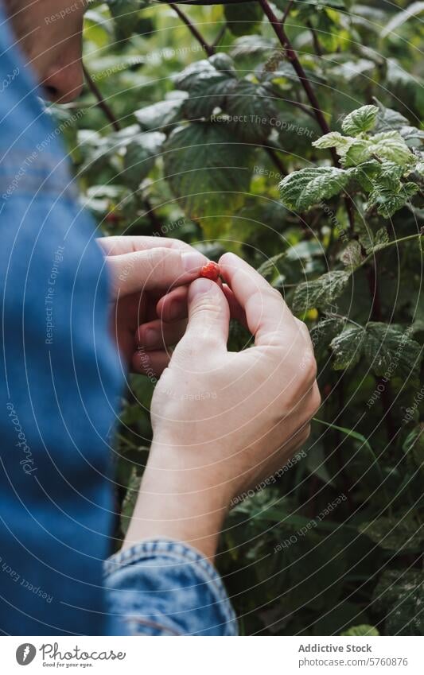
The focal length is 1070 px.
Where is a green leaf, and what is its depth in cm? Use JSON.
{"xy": [208, 170], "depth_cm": 85.7}
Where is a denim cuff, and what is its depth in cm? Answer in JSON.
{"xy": [168, 591], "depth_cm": 64.3}
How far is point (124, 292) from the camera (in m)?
0.764
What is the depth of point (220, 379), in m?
0.679
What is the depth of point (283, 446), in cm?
70.9
